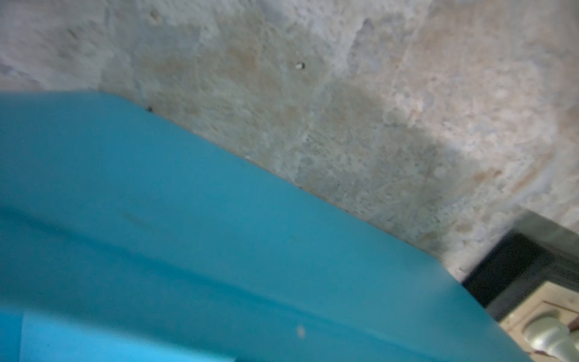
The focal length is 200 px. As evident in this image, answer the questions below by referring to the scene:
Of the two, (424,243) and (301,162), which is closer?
(301,162)

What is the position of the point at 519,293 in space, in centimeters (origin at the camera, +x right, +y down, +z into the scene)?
(10.8, 4.6, 9.4)

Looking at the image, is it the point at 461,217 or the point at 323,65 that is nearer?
the point at 323,65

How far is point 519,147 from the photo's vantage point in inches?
3.25

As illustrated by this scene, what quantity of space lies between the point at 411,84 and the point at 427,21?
0.66 inches

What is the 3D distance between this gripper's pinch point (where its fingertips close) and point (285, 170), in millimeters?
58

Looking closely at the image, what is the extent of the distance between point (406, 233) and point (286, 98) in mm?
79

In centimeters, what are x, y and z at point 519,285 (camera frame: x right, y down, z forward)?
(10.7, 4.2, 9.3)

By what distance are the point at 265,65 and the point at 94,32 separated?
0.05 metres

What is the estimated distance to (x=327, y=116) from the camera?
0.239ft

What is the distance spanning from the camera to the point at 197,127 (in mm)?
71

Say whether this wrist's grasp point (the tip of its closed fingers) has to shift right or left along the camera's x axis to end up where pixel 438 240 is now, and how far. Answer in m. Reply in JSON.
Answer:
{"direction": "right", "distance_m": 0.075}

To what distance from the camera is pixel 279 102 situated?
0.07 meters

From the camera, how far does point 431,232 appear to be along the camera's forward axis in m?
0.10

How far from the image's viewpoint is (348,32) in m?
0.06

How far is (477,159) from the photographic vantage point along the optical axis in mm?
84

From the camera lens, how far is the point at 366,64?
2.65 inches

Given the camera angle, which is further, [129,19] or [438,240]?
[438,240]

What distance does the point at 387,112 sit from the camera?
7.4 cm

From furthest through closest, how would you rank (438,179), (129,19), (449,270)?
(449,270) > (438,179) > (129,19)

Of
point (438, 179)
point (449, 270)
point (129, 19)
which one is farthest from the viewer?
point (449, 270)

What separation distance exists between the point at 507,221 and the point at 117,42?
170 millimetres

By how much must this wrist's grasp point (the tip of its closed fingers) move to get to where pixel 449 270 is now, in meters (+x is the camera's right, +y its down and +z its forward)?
(0.087, -0.009, 0.014)

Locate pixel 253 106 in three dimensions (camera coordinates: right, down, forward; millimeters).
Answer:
(-11, -25, 70)
